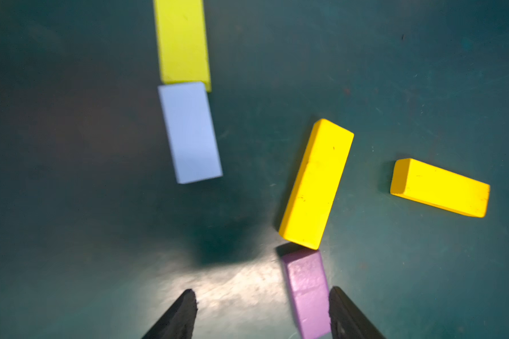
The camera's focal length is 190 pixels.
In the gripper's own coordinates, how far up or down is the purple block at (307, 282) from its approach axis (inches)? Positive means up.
-1.6

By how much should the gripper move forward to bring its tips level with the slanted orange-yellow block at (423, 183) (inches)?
3.1

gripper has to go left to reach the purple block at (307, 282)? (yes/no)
no

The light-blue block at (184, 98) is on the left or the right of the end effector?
left

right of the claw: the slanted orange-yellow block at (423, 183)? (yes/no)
yes

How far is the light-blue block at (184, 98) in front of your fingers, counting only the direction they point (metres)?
0.072

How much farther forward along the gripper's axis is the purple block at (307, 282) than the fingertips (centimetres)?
3.3

